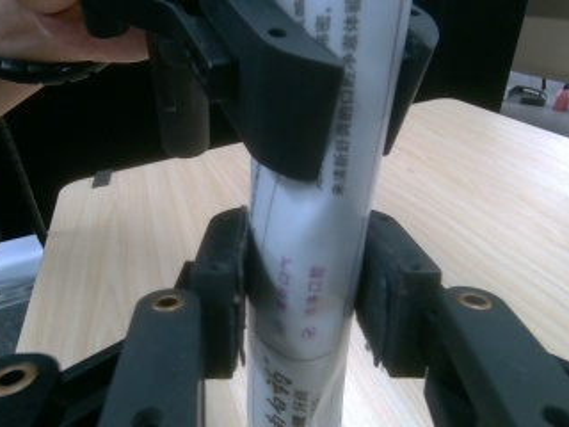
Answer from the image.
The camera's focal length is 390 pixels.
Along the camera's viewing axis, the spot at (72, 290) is 31.3 centimetres out.
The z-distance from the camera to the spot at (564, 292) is 27.2 centimetres.
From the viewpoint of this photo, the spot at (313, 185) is 6.5 centimetres away.
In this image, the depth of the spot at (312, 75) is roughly 6.1 centimetres.
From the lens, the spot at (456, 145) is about 48.9 centimetres away.
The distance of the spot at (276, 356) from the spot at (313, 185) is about 4.3 centimetres.
